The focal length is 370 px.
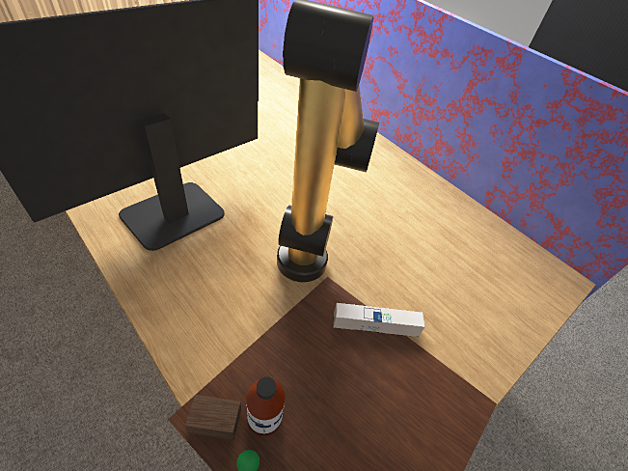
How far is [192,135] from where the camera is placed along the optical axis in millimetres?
873

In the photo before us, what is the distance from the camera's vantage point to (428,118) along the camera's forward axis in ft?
3.911

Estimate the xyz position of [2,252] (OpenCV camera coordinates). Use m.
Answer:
(-1.304, 0.075, 1.590)

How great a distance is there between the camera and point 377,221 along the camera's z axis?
1.055m

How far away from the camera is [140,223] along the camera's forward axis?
3.069ft

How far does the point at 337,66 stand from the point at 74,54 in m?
0.444

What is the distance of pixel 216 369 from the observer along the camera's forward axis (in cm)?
71.4

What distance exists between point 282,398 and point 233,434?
12.2 centimetres

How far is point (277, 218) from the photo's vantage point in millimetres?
1017

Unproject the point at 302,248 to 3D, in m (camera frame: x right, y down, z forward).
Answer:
(-0.024, 0.030, 0.813)

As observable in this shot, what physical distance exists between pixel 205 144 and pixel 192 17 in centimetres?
27.1

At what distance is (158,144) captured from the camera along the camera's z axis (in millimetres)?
795

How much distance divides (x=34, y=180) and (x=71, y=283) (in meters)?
1.002

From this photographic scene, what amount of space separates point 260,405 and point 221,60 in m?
0.690

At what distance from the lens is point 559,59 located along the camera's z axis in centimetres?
173.9

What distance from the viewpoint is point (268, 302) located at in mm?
831

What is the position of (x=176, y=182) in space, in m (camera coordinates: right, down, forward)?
(-0.322, -0.121, 0.886)

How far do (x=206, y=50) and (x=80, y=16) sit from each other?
0.754 feet
